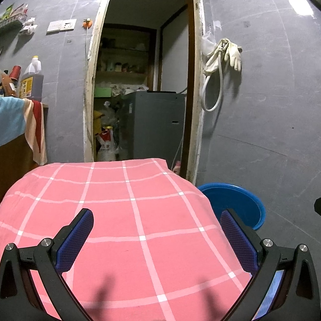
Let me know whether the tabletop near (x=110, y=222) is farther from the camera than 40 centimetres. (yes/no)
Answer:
no
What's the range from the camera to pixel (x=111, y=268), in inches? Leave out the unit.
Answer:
5.9
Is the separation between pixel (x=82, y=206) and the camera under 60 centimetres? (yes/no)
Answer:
yes
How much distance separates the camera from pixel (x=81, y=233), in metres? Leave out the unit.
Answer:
0.080
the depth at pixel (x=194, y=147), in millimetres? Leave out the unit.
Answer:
1086
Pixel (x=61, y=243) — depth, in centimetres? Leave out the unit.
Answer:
5.9
